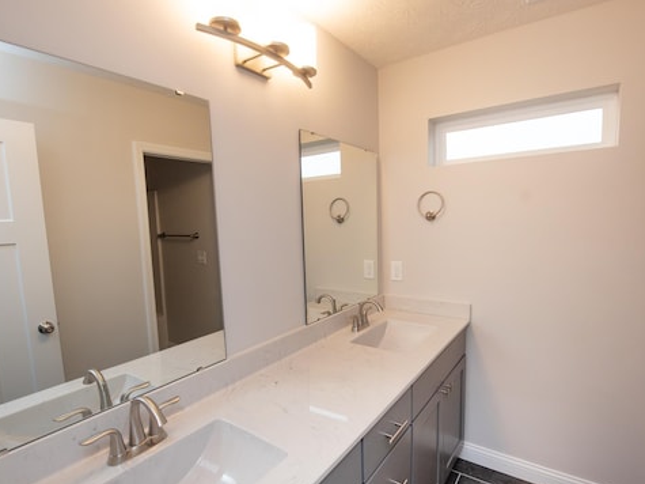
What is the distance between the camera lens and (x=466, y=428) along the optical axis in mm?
2090

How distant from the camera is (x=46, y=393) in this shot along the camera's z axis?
913 millimetres

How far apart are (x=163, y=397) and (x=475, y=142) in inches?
80.2

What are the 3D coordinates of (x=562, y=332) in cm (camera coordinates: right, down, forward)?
(126, 48, 177)

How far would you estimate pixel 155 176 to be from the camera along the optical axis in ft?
3.80

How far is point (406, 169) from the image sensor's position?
2.21 meters

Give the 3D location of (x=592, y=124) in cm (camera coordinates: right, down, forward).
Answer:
(137, -59, 176)

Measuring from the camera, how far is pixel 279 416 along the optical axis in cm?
110

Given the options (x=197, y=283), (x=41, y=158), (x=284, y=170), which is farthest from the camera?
(x=284, y=170)

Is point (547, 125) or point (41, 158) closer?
point (41, 158)

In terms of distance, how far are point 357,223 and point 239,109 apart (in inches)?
40.0

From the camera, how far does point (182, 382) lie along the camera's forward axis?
3.84 feet

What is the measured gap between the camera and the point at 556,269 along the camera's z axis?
1.77 meters

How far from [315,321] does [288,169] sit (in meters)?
0.78

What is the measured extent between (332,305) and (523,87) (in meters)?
1.53

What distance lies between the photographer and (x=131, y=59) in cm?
108

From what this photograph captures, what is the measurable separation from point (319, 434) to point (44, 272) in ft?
2.89

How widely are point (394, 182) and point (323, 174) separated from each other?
1.97 feet

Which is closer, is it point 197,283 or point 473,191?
point 197,283

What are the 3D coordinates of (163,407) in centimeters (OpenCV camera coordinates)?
(-50, 53, 109)

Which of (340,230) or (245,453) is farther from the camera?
(340,230)

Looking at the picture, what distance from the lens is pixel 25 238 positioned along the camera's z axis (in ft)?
2.99

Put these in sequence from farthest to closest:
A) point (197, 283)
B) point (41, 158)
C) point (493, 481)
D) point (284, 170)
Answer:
point (493, 481) > point (284, 170) > point (197, 283) > point (41, 158)
